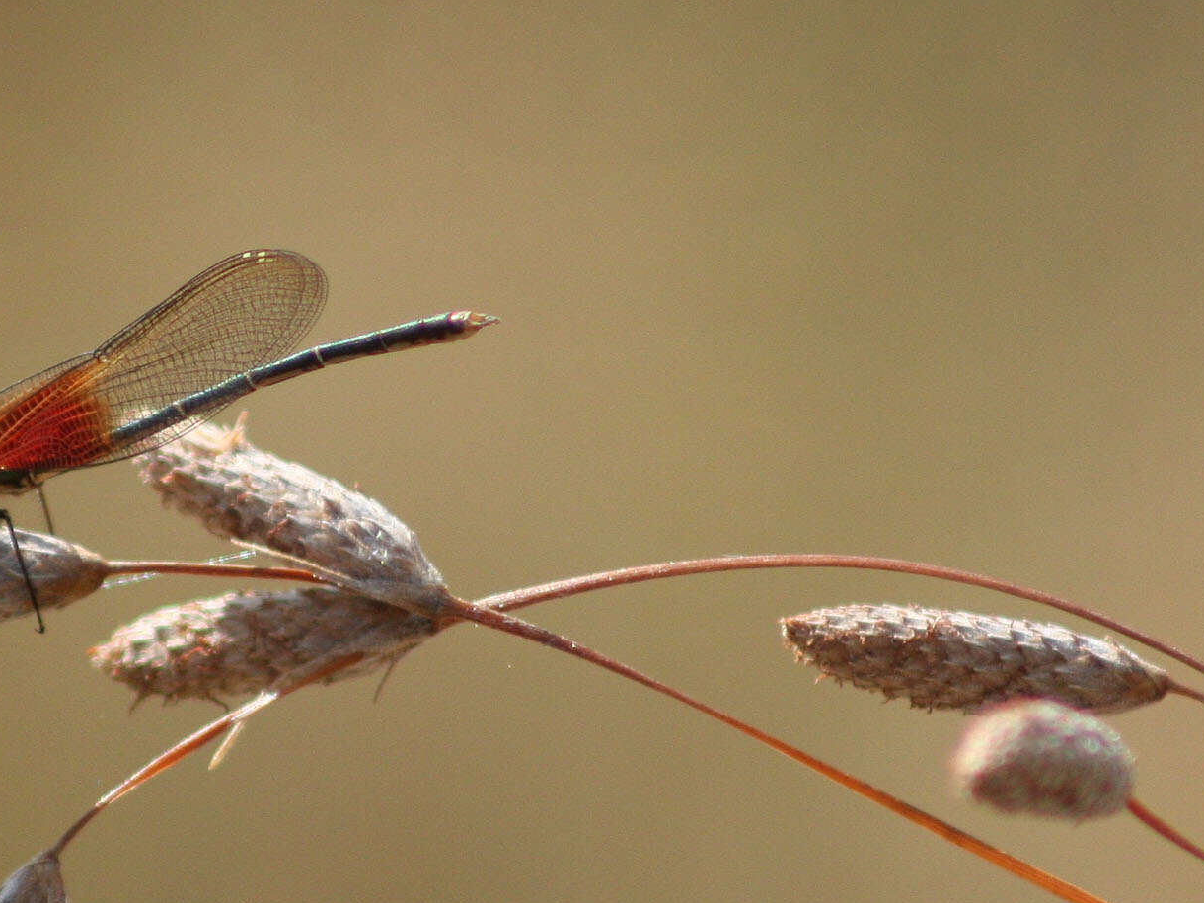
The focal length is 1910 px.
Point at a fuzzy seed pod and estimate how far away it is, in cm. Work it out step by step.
Position in the image: (970, 657)
Edge pixels: (786, 637), (1170, 683)
Apparent span = sqrt((1170 - 786)**2 + (683 - 637)**2) = 387 px
Physical span ~ 2.5 cm
Depth = focal length * physical span / apparent span = 1910 * 2.5 / 387 = 12.3 cm
